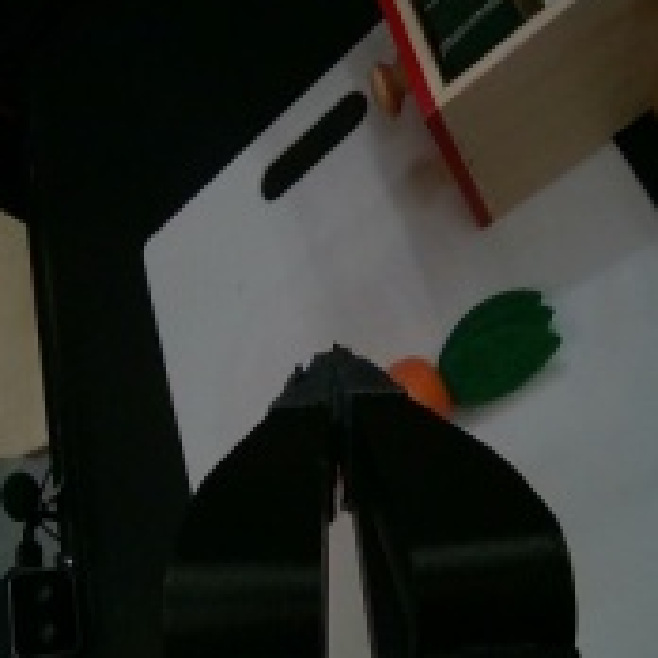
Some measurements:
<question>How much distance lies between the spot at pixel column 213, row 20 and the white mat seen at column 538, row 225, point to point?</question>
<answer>30.6 cm</answer>
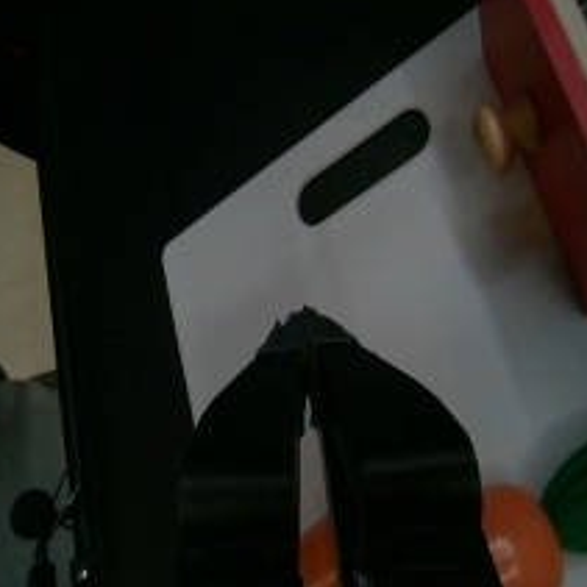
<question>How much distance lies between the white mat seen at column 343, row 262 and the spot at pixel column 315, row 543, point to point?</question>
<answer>11.2 cm</answer>
